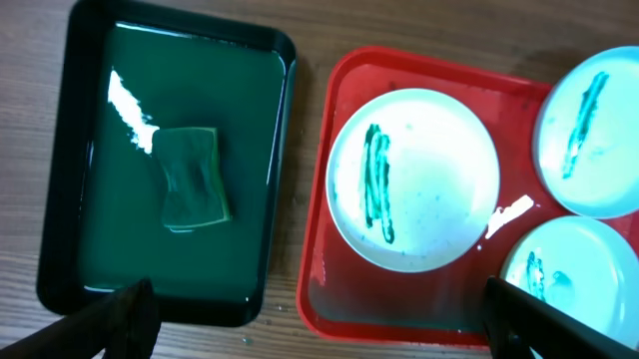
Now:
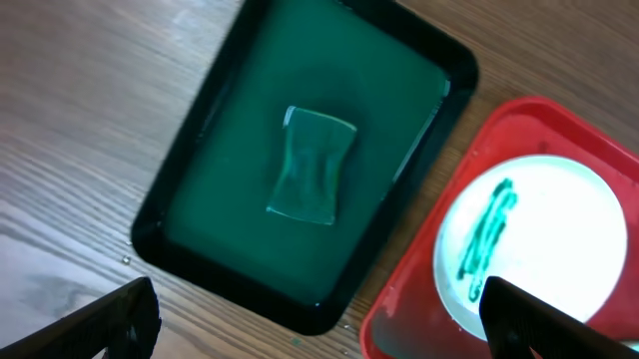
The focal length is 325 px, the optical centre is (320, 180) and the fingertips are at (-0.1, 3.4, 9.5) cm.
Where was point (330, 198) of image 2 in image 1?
[216, 197]
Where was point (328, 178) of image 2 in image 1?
[207, 180]
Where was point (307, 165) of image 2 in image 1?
[181, 176]
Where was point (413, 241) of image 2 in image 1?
[310, 209]
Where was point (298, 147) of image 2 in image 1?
[167, 164]
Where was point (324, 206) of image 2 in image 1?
[211, 205]
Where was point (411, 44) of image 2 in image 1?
[238, 42]
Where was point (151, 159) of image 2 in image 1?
[40, 223]
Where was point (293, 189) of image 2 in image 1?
[177, 202]
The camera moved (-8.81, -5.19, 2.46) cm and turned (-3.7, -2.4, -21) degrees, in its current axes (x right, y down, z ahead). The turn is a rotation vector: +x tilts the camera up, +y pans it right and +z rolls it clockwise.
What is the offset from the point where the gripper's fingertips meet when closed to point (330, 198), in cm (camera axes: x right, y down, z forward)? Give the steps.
In image 1: (216, 197)
Lens distortion: small
Corrected for the turn = (216, 197) rotated by (3.7, 2.4, 21) degrees = (235, 141)
Shift in x = 235 − 330 = -95 px
Pixels from centre = 235 − 320 = -85 px
Depth = (focal length × move right − pixels from centre × move ahead) / shift = (325 × (-8.81) − (-85) × 2.46) / (-95) = (-2863.25 − (-209.1)) / (-95) = -2654.15 / (-95) = 27.9 cm
Right of the camera = (x − centre x) × depth / focal length = (330 − 320) × 27.9 / 325 = 0.9 cm
Down from the camera = (y − centre y) × depth / focal length = (198 − 180) × 27.9 / 325 = 1.5 cm
From the fingertips = (right, down, depth) − fingertips = (0.9, 1.5, 27.9) − (-0.1, 3.4, 9.5) = (1.0, -1.9, 18.4) cm
If I closed now, would that point be between the fingertips? no
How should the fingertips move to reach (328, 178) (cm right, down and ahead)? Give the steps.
In image 1: (207, 180)
Lens distortion: small
Corrected for the turn = (207, 180) rotated by (3.7, 2.4, 21) degrees = (232, 122)
Shift in x = 232 − 328 = -96 px
Pixels from centre = 232 − 320 = -88 px
Depth = (focal length × move right − pixels from centre × move ahead) / shift = (325 × (-8.81) − (-88) × 2.46) / (-96) = (-2863.25 − (-216.48)) / (-96) = -2646.77 / (-96) = 27.6 cm
Right of the camera = (x − centre x) × depth / focal length = (328 − 320) × 27.6 / 325 = 0.7 cm
Down from the camera = (y − centre y) × depth / focal length = (178 − 180) × 27.6 / 325 = -0.2 cm
From the fingertips = (right, down, depth) − fingertips = (0.7, -0.2, 27.6) − (-0.1, 3.4, 9.5) = (0.8, -3.6, 18.1) cm
If I closed now, would that point be between the fingertips? no
